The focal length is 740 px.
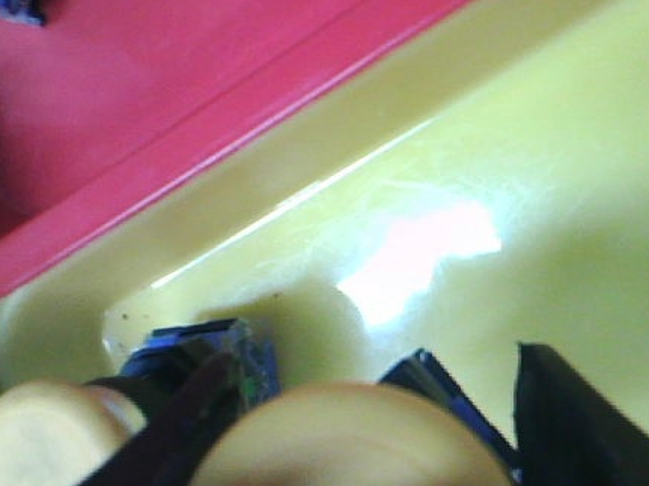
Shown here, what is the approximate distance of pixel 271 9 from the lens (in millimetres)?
206

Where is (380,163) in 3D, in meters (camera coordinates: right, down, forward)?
(0.015, -0.022, 0.199)

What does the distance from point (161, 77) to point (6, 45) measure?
0.186ft

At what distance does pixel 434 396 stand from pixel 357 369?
0.076 metres

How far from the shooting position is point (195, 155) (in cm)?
18.4

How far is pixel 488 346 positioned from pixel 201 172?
0.086 metres

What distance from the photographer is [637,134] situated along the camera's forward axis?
6.95 inches

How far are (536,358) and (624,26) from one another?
0.347ft

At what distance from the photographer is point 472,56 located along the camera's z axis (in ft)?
0.596

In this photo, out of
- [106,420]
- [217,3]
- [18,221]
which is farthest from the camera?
[18,221]

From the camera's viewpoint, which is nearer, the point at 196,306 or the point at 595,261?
the point at 595,261

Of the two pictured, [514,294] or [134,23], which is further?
[134,23]

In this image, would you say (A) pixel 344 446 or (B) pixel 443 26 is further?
(B) pixel 443 26

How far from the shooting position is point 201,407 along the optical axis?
0.101 m

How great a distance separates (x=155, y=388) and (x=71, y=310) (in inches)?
2.35

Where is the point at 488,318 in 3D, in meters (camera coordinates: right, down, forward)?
(0.043, 0.020, 0.192)

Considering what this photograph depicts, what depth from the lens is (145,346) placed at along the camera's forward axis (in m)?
0.194

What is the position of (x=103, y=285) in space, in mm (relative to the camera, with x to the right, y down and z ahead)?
(-63, 12, 218)

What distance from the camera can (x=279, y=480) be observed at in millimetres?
80

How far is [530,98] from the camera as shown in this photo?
0.606 ft

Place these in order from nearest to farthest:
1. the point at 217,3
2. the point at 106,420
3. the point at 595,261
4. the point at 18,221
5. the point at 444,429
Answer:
the point at 444,429 < the point at 106,420 < the point at 595,261 < the point at 217,3 < the point at 18,221

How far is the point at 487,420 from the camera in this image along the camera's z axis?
90 millimetres
